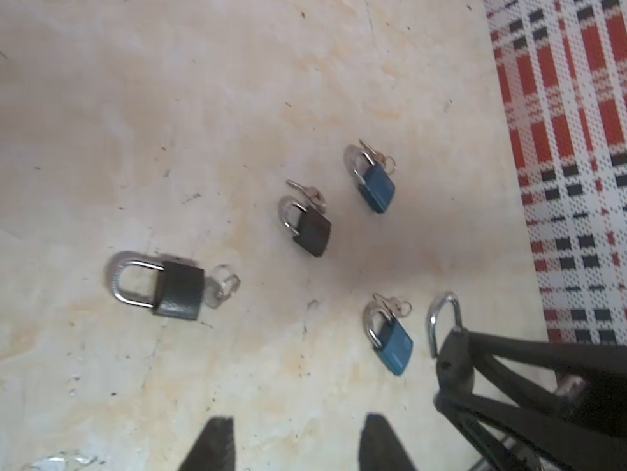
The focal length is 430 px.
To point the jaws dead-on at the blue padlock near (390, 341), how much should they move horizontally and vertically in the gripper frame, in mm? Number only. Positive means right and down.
92, 201
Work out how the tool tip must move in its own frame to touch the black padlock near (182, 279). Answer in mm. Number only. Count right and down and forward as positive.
-70, 80, 164
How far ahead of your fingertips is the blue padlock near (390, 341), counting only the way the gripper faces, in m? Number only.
0.238
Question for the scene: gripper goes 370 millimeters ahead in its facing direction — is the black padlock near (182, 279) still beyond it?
no
